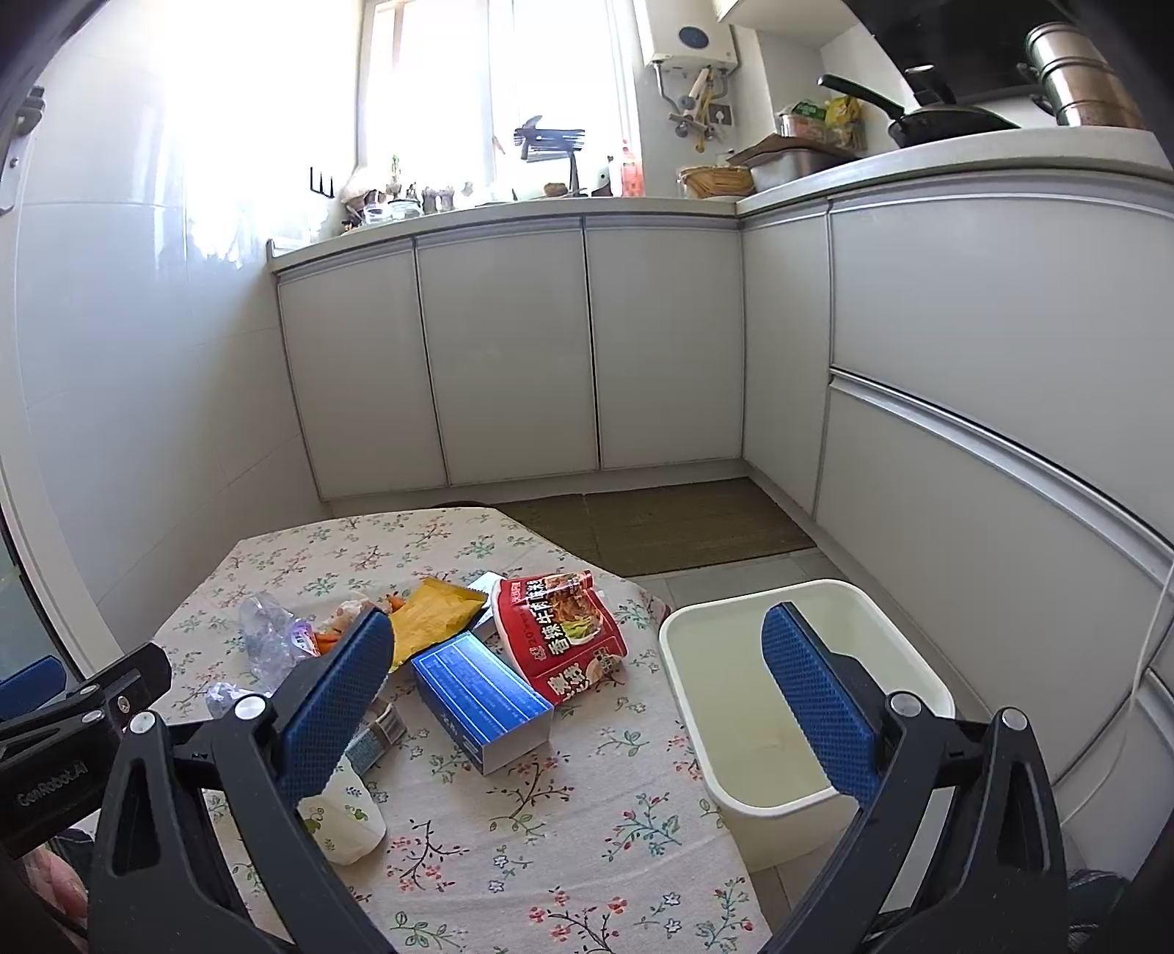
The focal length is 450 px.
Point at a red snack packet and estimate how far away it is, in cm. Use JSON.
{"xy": [560, 637], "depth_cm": 32.7}
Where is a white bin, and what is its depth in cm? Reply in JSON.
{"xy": [768, 783], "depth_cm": 41.4}
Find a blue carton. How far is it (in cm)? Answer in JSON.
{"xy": [486, 707], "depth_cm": 27.3}
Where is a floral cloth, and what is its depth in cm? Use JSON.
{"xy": [596, 842], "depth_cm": 20.8}
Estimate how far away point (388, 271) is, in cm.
92.0
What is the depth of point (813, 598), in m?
0.407
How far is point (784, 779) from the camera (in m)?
0.415
